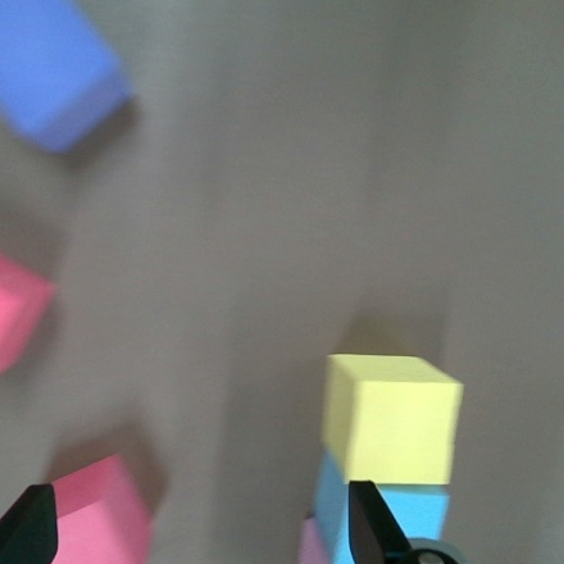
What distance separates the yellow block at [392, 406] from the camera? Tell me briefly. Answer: 0.280 m.
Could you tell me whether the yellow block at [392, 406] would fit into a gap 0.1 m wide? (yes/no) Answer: yes
